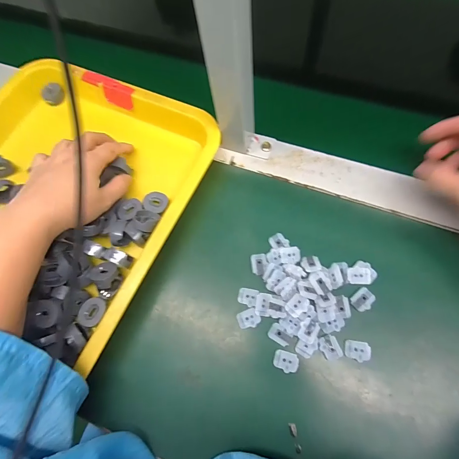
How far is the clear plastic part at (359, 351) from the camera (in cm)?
27.2
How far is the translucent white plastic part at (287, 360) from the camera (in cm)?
27.5
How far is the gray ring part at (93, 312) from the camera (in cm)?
29.8
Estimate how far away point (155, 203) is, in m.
0.33
